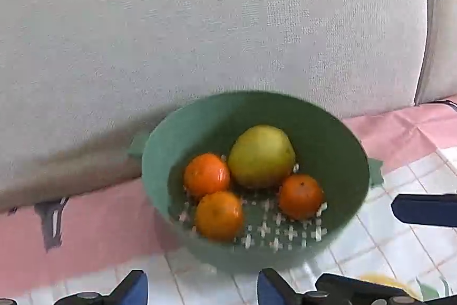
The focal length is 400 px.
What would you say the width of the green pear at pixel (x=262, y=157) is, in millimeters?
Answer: 64 mm
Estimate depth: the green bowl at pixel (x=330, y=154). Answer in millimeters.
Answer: 366 mm
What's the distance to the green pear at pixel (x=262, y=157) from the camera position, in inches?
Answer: 14.5 in
